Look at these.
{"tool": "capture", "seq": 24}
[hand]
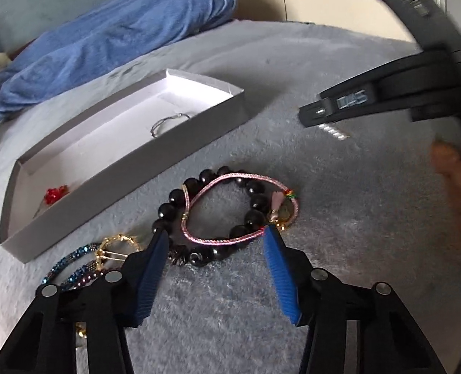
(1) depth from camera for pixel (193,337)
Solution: 4.2 inches
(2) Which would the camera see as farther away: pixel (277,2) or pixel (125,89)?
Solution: pixel (277,2)
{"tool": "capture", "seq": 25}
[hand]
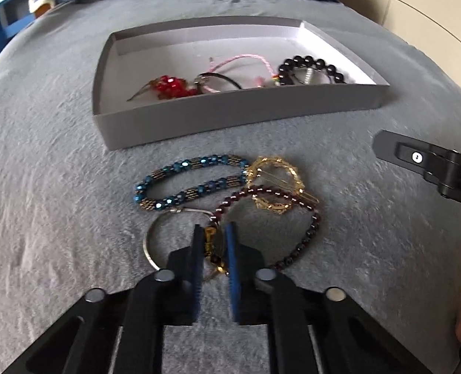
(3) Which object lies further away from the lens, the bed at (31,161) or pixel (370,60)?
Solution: pixel (370,60)
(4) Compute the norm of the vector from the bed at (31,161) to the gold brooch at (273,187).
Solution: 8.0 inches
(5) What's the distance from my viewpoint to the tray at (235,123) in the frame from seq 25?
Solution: 6.8 inches
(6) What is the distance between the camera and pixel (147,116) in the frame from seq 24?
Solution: 11.5 inches
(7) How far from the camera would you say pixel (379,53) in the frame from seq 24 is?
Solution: 14.9 inches
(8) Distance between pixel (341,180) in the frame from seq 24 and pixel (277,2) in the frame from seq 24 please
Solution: 63.5 inches
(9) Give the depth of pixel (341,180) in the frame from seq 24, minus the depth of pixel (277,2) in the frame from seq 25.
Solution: -13.9 inches
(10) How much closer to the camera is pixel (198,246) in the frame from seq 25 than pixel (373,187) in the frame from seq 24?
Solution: 2.2 inches
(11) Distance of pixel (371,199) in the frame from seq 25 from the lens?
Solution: 5.9 inches
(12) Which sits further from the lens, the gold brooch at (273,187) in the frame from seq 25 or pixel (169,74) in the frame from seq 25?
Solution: pixel (169,74) in the frame from seq 25
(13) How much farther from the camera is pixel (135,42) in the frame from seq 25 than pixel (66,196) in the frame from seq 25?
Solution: 4.2 inches
